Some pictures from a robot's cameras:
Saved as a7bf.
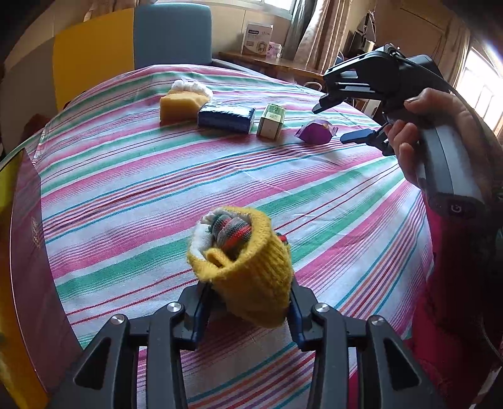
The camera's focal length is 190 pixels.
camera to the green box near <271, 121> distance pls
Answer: 9.3 inches.
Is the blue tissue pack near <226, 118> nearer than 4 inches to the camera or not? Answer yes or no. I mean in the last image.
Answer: No.
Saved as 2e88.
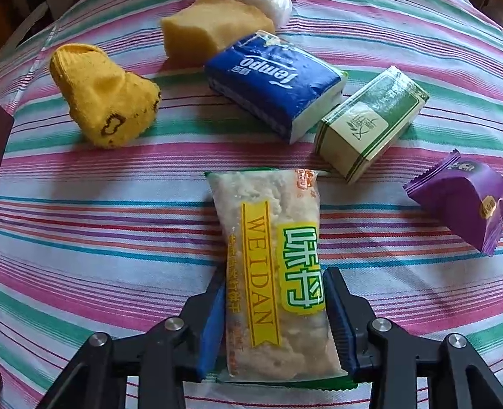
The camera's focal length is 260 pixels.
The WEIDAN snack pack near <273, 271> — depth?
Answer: 4.0 inches.
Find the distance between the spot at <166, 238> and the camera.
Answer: 5.4 inches.
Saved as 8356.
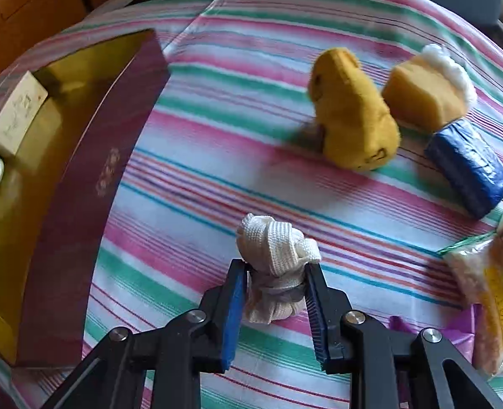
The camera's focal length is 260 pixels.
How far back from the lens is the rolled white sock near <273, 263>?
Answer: 4.2 inches.
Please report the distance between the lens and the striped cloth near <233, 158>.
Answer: 7.2 inches.
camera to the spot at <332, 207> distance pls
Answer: 6.4 inches.
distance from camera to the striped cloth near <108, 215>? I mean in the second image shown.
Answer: 5.7 inches.
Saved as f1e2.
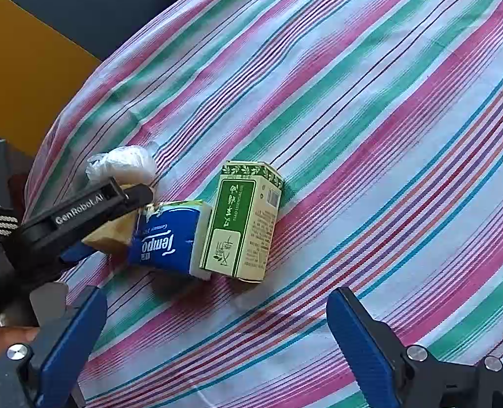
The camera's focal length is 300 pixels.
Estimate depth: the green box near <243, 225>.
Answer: 7.1 inches.
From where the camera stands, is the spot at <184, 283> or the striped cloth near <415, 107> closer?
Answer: The striped cloth near <415, 107>.
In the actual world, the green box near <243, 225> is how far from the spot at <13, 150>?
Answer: 37.3 inches.
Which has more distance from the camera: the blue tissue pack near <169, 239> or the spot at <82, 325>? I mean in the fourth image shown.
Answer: The blue tissue pack near <169, 239>.
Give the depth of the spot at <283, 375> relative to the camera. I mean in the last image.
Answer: 6.6 inches.
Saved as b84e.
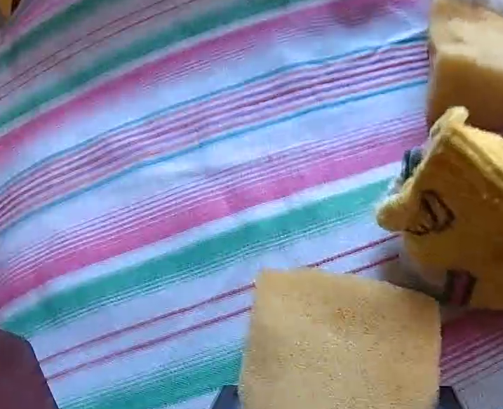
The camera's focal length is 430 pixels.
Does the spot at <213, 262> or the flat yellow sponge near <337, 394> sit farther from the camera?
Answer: The spot at <213, 262>.
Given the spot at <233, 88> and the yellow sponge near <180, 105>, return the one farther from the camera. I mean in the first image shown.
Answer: The spot at <233, 88>.
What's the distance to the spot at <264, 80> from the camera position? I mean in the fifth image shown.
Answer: 8.4 inches.
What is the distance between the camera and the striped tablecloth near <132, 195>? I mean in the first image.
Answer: 6.2 inches.
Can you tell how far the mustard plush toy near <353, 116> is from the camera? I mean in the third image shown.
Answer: 5.2 inches.
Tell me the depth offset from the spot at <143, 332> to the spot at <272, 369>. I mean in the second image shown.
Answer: -1.2 inches.
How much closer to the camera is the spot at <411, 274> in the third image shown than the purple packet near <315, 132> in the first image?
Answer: 4.5 inches.
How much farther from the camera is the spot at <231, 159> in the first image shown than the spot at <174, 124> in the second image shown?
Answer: 1.9 inches.
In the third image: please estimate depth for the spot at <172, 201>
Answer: 6.8 inches.
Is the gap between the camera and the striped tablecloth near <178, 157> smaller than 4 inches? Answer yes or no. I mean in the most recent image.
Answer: No.
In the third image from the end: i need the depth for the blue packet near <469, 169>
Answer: 5.4 inches.
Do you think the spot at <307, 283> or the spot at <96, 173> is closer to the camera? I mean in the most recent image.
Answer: The spot at <307, 283>.
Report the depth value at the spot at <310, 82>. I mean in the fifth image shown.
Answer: 8.2 inches.
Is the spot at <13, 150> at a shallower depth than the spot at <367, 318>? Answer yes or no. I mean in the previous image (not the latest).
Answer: No.
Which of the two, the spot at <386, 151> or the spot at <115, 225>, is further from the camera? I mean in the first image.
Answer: The spot at <386, 151>.
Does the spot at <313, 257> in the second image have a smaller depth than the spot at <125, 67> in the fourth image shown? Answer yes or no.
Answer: Yes.
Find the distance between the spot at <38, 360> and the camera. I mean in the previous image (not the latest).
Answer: 2.3 inches.
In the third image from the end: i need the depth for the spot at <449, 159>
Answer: 5.9 inches.
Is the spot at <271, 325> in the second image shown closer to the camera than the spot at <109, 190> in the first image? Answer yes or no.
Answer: Yes.
